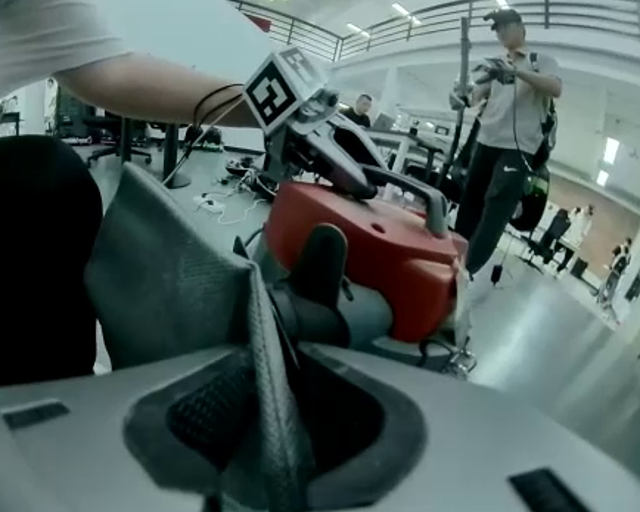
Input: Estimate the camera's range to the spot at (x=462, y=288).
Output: 7.7 inches
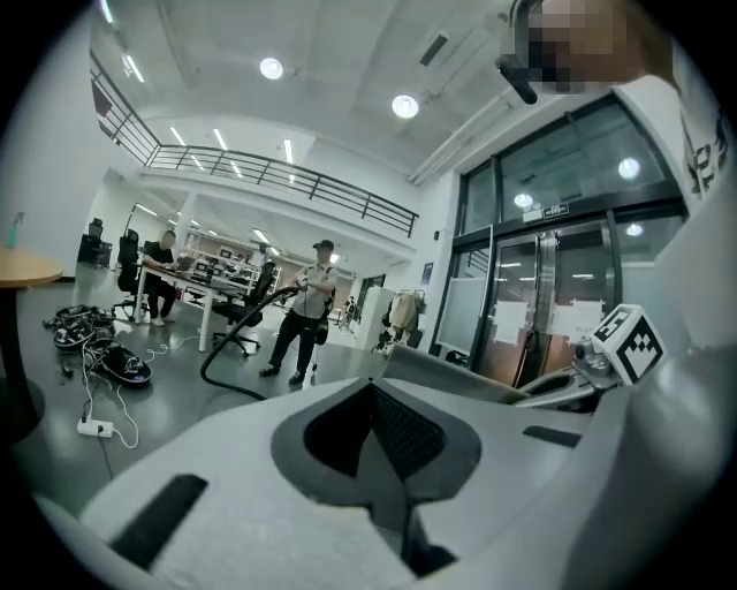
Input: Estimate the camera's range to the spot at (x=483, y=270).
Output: 103.5 inches
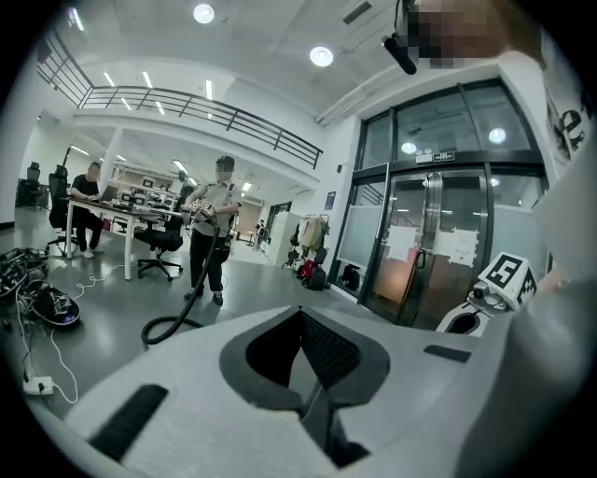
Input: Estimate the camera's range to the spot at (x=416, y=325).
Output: 58.8 inches
